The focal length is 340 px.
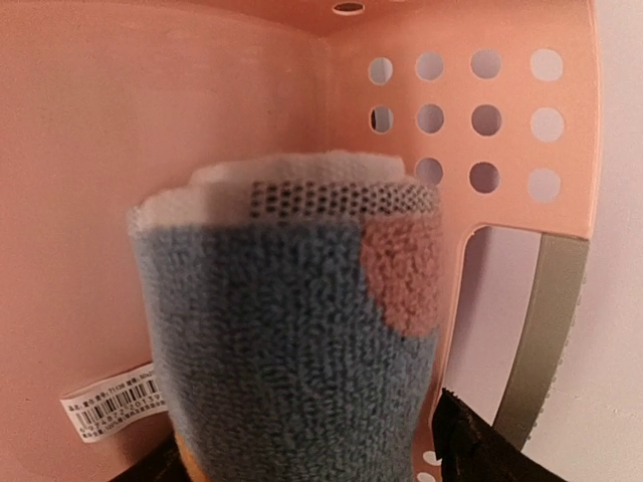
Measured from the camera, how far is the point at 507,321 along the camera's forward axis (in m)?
0.150

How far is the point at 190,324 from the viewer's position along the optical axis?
5.2 centimetres

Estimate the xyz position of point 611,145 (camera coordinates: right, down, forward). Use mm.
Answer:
(109, -36, 95)

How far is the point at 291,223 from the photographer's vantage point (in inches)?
1.98

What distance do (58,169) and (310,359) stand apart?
0.056 meters

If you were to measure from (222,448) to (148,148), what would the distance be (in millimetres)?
60

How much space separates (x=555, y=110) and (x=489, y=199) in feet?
0.092

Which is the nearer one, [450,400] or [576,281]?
[576,281]

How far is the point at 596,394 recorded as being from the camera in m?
0.127

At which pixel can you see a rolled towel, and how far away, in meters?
[292,342], 0.052 meters

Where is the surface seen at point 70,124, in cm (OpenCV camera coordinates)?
(-5.1, -2.3, 5.2)

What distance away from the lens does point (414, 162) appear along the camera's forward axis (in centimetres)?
9.0

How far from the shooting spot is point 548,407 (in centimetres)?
14.9

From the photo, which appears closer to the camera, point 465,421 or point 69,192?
point 69,192

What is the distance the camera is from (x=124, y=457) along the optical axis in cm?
6.8

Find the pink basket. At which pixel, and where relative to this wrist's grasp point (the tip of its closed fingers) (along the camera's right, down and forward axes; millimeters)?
(202, 100), offset (-31, -87, -20)

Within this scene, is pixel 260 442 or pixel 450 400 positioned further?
pixel 450 400

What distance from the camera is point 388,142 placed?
0.308 ft

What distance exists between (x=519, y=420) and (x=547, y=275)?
4.9 cm
